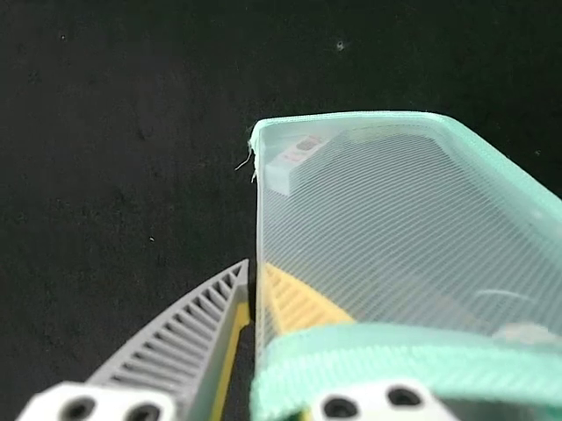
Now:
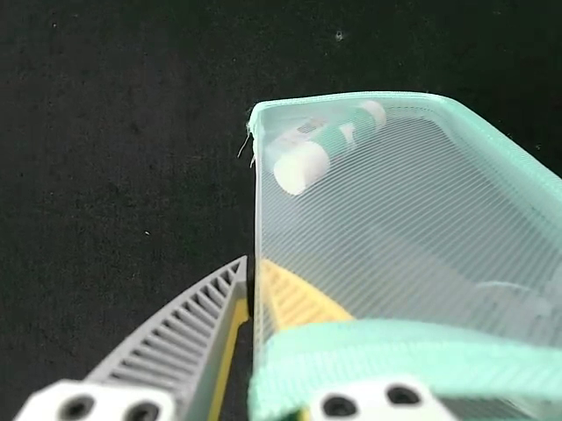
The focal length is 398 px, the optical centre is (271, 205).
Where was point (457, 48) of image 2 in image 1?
[457, 58]
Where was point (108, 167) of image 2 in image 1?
[114, 174]
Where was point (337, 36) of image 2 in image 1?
[338, 46]
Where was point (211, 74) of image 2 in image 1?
[215, 84]
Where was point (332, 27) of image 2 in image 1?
[333, 38]
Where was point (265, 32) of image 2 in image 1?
[268, 43]
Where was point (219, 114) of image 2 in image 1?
[224, 123]
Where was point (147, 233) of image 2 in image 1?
[151, 239]
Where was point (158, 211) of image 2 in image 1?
[163, 218]
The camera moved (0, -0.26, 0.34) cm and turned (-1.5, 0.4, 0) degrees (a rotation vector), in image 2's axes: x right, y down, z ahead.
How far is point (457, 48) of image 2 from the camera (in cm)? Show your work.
In image 1: (457, 58)
Lens distortion: small
Corrected for the turn = (457, 58) rotated by (1.5, -0.4, 0) degrees = (455, 47)
Shift in x = 455 - 457 = -2 px, too small to triangulate
Depth by eye ≈ 24.0 cm
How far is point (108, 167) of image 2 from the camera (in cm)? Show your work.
In image 1: (114, 174)
Lens distortion: small
Corrected for the turn = (114, 174) rotated by (1.5, -0.4, 0) degrees = (110, 163)
Shift in y = 163 - 167 = -4 px, too small to triangulate
Depth by eye ≈ 25.2 cm
